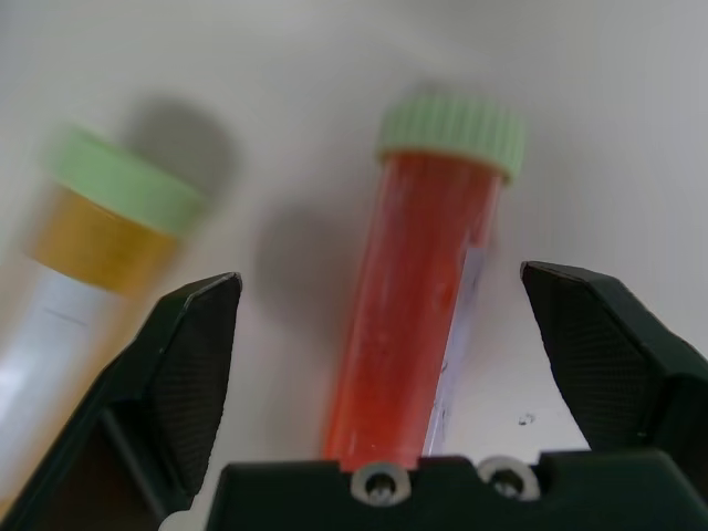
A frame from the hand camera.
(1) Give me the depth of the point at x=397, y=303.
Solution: Close to 9.9 cm.
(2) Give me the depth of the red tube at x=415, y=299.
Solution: Close to 9.8 cm.
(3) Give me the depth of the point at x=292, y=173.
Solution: Close to 11.7 cm.
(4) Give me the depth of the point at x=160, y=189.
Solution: Close to 10.2 cm.
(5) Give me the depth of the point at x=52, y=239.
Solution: Close to 10.1 cm.
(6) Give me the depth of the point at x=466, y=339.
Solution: Close to 11.0 cm.
